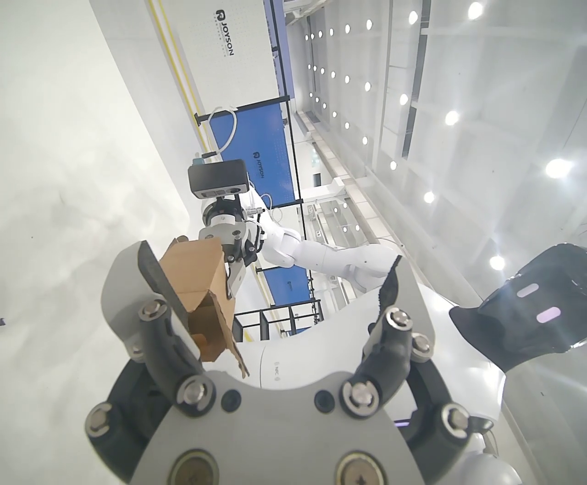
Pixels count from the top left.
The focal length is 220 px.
Question: Checking: how far is the point at (448, 242) from my camera right now?
Answer: 13.7 ft

Question: Depth of the point at (378, 72) from the viewer?
Answer: 15.3 ft

Question: Depth reading at the carton at (202, 284)?
Answer: 0.7 ft

Question: camera to the point at (383, 52) distance pls
Answer: 14.2 ft

